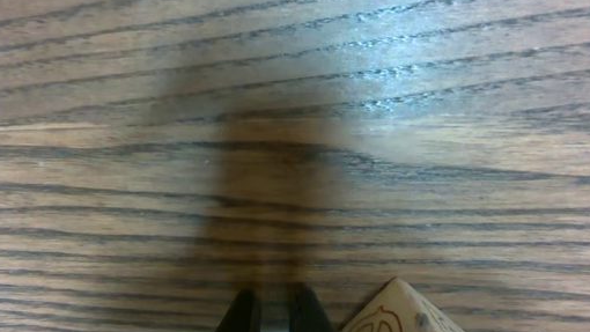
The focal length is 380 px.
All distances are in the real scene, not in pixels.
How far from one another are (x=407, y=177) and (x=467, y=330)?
0.141ft

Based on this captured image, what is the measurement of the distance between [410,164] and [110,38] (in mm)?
79

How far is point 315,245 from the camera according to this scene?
9.5 centimetres

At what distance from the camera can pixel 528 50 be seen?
90mm

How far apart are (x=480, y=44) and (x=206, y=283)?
88 millimetres

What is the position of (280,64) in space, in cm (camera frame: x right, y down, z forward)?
(-0.4, -2.4, 9.0)

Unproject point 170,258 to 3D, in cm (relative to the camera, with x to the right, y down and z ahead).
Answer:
(-3.3, 2.4, 9.6)

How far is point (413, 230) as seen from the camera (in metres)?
0.095

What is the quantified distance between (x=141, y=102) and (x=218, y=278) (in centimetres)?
4.9

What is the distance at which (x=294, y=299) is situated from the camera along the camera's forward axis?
0.317 ft

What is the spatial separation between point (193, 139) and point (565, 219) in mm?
92

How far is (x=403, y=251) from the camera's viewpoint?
9.5 cm

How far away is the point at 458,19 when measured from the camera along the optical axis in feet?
0.292

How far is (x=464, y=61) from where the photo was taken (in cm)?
9.0

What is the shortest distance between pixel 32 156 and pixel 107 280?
0.038m

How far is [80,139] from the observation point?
3.61 inches

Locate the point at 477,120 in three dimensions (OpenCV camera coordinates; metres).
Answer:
(0.043, -0.011, 0.092)

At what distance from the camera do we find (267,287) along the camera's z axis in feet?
0.316
